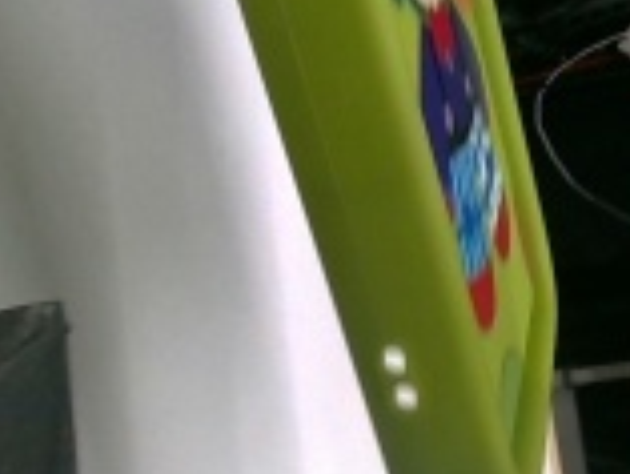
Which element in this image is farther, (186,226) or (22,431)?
(186,226)

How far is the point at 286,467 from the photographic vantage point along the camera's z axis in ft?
0.68

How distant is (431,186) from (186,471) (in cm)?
11.4

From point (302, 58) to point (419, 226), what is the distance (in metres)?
0.02

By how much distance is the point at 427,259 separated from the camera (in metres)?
0.08

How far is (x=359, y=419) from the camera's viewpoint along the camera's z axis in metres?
0.25

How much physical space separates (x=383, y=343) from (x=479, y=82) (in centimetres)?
5.6

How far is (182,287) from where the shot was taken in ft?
0.62

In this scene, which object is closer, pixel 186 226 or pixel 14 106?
pixel 14 106

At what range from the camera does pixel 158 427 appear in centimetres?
17.3

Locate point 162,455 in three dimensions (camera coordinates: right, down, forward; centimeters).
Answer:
(-2.9, 4.3, 17.2)

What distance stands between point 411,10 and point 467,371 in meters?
0.04

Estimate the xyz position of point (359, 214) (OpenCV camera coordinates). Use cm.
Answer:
(0.4, -0.2, 8.4)

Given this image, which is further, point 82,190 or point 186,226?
point 186,226

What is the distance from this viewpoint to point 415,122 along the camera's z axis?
8.1cm

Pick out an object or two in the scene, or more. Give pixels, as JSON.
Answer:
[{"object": "case", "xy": [427, 150]}]

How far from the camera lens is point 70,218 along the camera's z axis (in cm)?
16.5

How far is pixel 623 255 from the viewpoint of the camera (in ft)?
4.83
